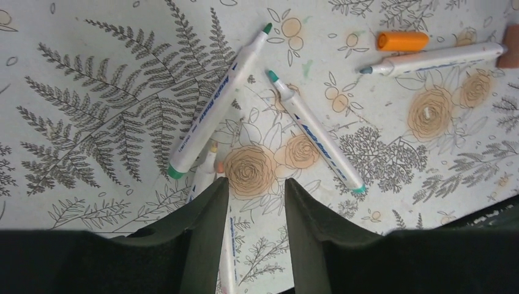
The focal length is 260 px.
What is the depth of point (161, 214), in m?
0.182
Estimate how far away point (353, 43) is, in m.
0.175
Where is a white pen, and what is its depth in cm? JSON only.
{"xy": [294, 105], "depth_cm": 16.7}
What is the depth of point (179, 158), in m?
0.165
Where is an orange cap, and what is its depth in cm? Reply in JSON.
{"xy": [395, 41], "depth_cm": 17.0}
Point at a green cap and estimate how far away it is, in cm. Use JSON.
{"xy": [174, 174], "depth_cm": 16.6}
